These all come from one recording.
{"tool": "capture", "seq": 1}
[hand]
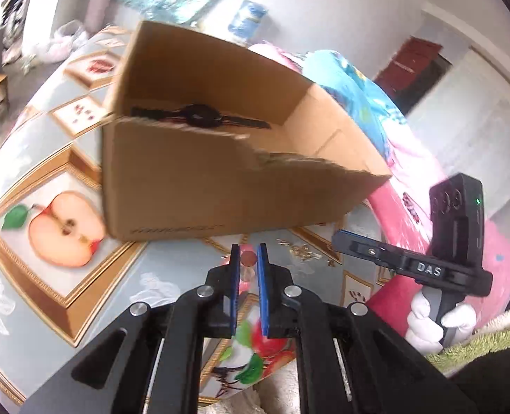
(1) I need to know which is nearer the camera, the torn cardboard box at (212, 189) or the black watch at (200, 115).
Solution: torn cardboard box
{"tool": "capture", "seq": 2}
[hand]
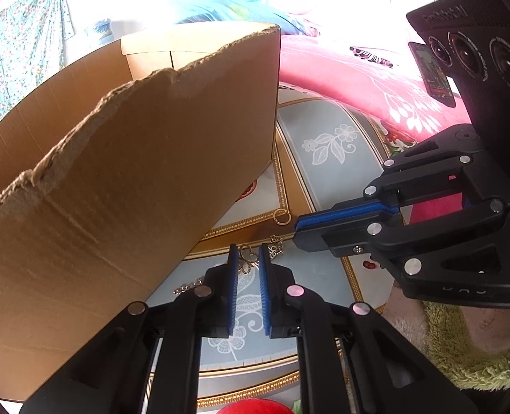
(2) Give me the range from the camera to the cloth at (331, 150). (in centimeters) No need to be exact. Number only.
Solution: 18
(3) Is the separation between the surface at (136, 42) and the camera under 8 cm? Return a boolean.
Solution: False
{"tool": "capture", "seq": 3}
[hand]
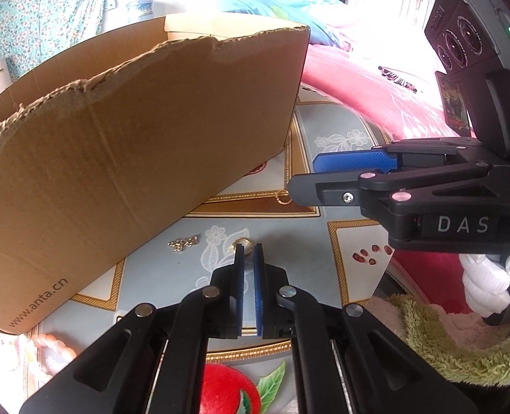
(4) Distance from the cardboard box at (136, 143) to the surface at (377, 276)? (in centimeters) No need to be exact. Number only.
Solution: 17
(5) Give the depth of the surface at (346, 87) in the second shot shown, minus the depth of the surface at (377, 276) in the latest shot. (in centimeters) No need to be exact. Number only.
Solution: 11
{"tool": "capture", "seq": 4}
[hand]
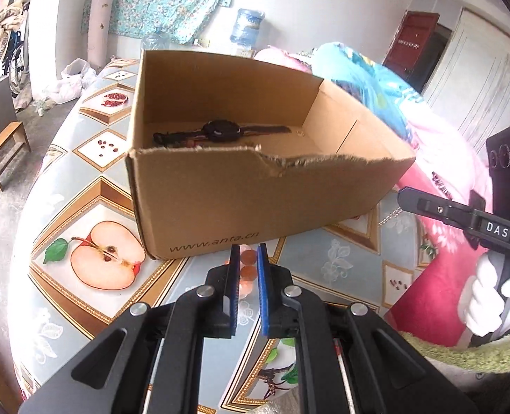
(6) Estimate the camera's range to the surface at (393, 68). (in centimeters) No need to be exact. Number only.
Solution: 202
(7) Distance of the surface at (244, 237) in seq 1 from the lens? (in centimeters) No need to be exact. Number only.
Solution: 22
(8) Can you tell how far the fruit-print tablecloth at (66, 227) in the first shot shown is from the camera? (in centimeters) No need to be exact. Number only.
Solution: 12
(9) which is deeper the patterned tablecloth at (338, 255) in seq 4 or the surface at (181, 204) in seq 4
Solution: patterned tablecloth at (338, 255) in seq 4
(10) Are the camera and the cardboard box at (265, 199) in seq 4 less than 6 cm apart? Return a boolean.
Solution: False
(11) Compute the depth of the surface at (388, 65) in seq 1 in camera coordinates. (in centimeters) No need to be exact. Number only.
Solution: 217
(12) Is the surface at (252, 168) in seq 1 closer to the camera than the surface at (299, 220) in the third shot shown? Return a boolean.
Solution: True
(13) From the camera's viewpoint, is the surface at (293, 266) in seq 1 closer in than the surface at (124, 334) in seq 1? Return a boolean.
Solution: False
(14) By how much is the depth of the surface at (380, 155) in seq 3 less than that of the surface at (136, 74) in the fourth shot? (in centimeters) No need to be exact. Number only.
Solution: 25
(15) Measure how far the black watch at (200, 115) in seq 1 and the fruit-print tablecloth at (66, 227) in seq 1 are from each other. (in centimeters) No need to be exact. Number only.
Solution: 22
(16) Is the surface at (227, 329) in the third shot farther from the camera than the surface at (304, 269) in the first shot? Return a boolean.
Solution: False
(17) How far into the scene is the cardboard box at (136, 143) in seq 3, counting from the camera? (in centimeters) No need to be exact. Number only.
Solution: 8
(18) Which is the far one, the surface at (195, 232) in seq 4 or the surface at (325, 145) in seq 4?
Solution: surface at (325, 145) in seq 4
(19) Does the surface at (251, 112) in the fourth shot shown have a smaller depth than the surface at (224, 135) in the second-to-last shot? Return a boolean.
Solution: False
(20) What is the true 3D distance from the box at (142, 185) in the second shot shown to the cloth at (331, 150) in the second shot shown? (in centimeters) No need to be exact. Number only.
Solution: 16
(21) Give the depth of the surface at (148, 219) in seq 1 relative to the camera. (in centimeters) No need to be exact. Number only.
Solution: 12
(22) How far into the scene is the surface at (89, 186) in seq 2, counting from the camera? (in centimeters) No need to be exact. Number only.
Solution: 5
